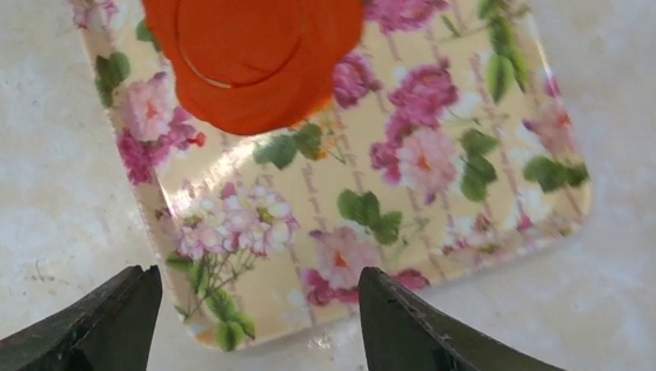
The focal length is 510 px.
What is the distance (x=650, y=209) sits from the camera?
282 mm

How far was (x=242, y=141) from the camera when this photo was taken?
10.34 inches

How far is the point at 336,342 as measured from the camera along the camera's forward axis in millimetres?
267

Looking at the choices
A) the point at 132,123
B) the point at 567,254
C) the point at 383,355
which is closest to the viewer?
the point at 383,355

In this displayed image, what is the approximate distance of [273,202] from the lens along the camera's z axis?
0.862ft

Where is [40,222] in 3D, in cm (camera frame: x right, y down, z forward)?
(-15.5, 2.0, 25.7)

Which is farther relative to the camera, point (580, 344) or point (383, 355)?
point (580, 344)

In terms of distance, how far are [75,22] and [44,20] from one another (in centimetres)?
3.1

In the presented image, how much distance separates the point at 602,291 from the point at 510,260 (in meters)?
0.05

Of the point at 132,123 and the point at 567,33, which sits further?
the point at 567,33

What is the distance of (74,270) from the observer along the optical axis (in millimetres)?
258

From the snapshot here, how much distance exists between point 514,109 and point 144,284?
0.703 ft

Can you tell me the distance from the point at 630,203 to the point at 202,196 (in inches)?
8.74

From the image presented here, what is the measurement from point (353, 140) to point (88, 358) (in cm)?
19.4

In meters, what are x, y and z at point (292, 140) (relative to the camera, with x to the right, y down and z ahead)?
(-0.019, -0.023, 0.264)

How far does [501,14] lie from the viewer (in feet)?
0.90

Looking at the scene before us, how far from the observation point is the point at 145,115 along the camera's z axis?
0.26 meters

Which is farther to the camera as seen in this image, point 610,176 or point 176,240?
point 610,176

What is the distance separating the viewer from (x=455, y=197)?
0.887 ft

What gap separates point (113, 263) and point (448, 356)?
0.22m

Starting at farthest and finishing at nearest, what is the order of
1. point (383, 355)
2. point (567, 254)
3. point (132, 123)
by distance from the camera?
point (567, 254), point (132, 123), point (383, 355)

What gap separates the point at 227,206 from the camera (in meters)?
0.26

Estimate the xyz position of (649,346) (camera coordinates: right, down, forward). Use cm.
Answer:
(16.6, 8.4, 27.9)
